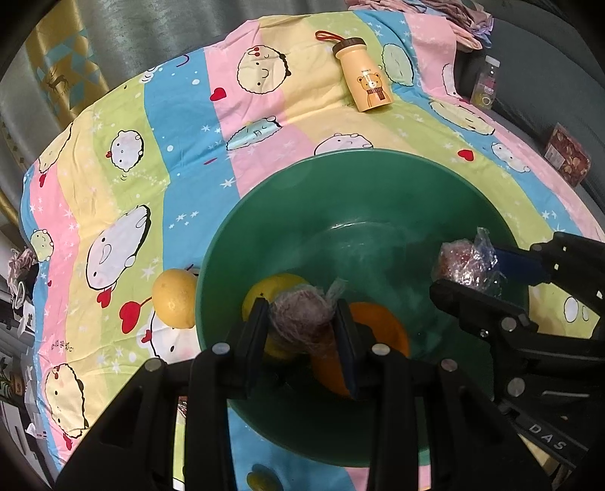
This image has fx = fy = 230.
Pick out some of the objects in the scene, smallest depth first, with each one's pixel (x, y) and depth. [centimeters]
- orange fruit: [385, 327]; 12.5 cm
- yellow lemon: [269, 287]; 15.1 cm
- yellow lemon: [174, 290]; 17.3 cm
- green plastic bowl: [377, 221]; 20.8 cm
- orange bear bottle: [369, 88]; 30.6 cm

